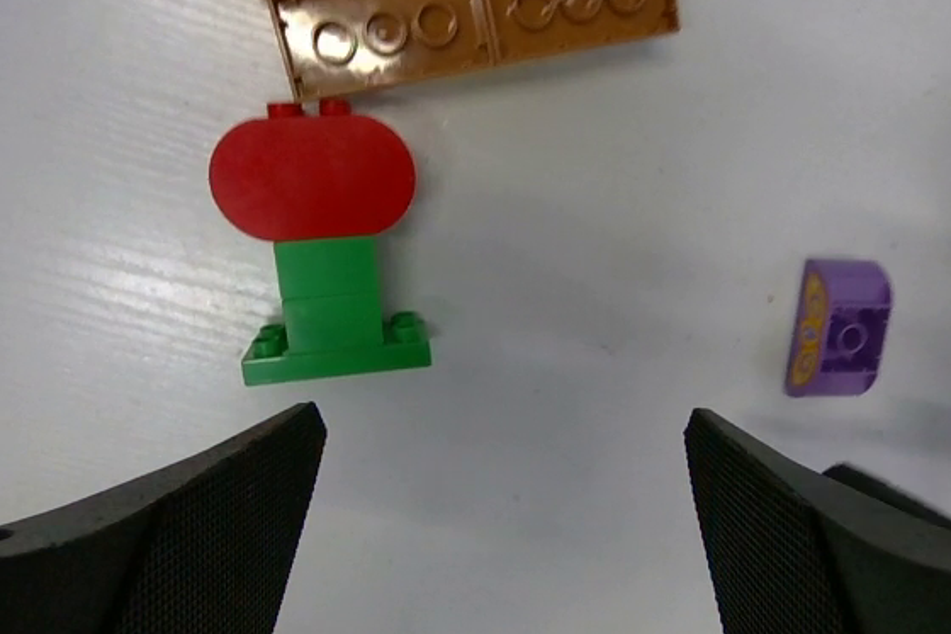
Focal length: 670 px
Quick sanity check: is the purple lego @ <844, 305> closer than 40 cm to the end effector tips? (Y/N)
Y
